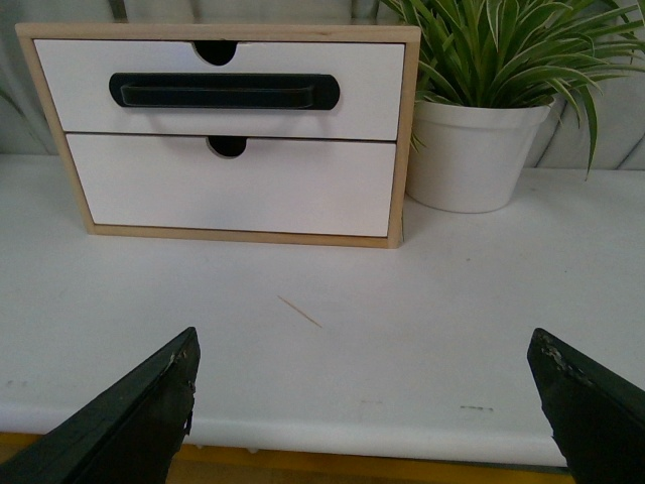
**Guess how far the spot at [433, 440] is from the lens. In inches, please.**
roughly 10 inches

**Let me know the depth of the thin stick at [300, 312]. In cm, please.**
roughly 34 centimetres

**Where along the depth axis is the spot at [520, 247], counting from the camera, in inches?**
roughly 17 inches

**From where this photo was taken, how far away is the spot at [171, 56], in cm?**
roughly 34 centimetres

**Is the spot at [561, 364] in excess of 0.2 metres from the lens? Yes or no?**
no

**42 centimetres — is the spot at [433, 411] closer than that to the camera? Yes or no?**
yes

